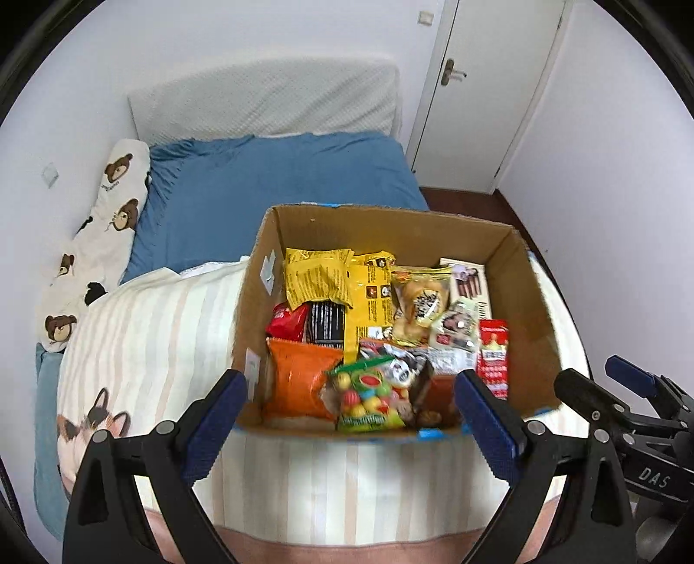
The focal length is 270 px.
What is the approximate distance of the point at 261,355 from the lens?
274 mm

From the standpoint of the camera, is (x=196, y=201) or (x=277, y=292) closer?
(x=277, y=292)

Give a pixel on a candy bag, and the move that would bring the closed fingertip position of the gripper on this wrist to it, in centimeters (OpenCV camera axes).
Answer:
[369, 395], offset (1.7, 5.4, 12.6)

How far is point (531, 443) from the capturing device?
6.4 cm

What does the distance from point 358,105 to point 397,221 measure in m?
1.463

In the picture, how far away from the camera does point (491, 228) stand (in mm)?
306

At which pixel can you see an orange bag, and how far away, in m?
[299, 372], 0.271 m

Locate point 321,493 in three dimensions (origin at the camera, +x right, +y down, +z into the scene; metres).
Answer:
(-0.034, 0.206, 0.244)

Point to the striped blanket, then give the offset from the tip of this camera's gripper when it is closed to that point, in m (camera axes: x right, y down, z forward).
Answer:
[143,347], offset (-0.285, 0.023, 0.158)

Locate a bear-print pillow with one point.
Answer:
(100, 242)

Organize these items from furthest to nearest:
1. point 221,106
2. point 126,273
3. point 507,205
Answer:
point 507,205, point 221,106, point 126,273

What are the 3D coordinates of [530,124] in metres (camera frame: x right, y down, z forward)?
(1.303, -1.320, 1.339)

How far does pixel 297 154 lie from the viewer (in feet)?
4.205

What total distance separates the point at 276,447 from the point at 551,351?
31.9cm

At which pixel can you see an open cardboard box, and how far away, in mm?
(515, 269), 301 mm

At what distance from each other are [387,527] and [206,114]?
1.792 m

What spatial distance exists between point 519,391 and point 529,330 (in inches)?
2.92

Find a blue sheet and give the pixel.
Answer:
(269,182)

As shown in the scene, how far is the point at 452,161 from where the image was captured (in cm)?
170.7

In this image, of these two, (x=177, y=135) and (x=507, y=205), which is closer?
(x=177, y=135)

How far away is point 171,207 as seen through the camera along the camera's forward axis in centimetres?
96.0

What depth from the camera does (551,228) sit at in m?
1.447

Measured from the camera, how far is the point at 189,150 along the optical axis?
44.98 inches
